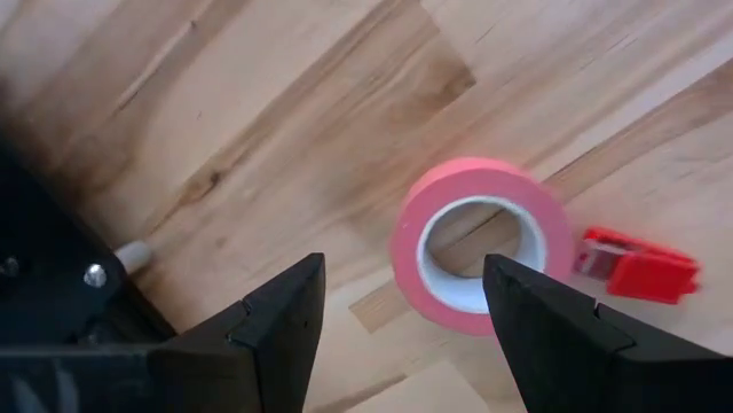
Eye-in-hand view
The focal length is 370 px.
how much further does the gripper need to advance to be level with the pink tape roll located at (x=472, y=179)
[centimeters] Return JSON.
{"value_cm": 2.3}
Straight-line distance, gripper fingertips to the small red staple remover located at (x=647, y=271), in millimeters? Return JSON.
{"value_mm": 95}
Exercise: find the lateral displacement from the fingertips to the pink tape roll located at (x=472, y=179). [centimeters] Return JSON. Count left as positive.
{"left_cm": -2.4}
